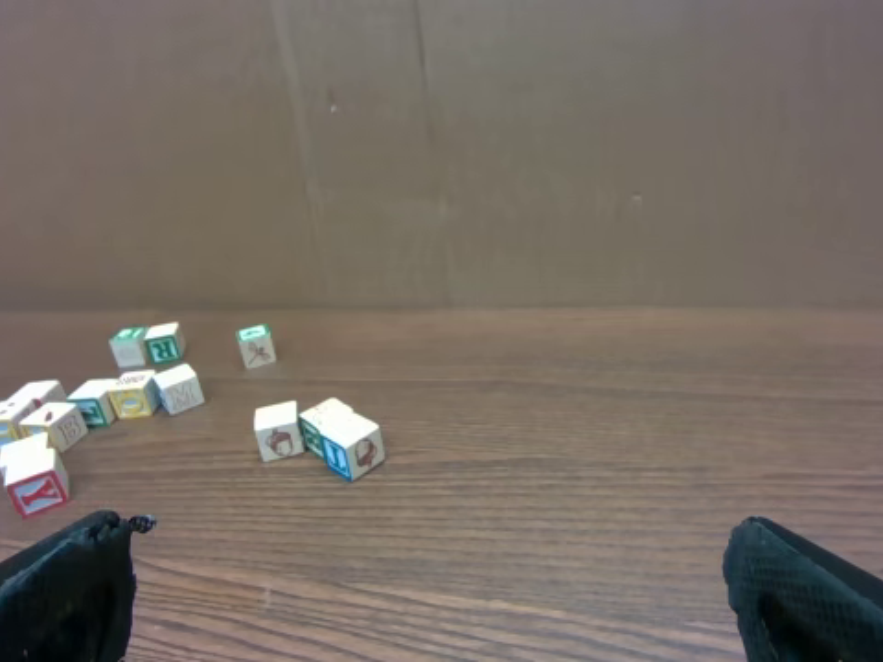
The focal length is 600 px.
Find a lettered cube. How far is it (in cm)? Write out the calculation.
Position in the image: (57, 422)
Edges: (40, 406), (71, 445)
Size in pixels = √((71 − 40)² + (445 − 406)²) = 50 px
True size ≈ 4.0 cm
Depth = focal length × true size ÷ size in pixels = 600 × 4.0 ÷ 50 = 48.0 cm
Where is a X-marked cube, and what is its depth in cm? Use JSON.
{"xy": [164, 341], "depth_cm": 59.8}
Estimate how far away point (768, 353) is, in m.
0.50
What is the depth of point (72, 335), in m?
0.71
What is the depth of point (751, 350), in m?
0.50
